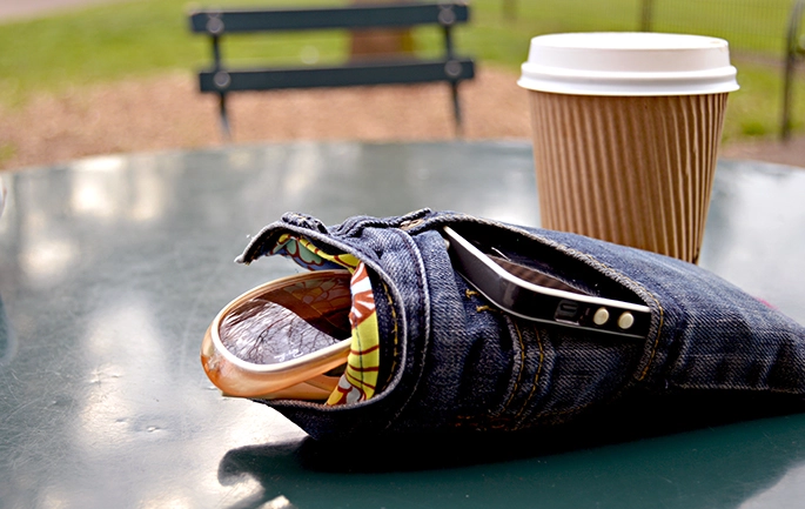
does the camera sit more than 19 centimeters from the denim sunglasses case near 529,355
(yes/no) yes
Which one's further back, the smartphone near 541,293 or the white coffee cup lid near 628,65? the white coffee cup lid
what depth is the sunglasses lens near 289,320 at 41.5 centimeters
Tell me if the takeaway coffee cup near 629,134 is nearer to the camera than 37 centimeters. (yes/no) no
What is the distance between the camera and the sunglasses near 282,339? 40.5 centimeters
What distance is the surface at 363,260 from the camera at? 38.9 centimeters
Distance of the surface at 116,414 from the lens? 43.8 centimeters
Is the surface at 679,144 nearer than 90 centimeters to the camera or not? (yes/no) yes
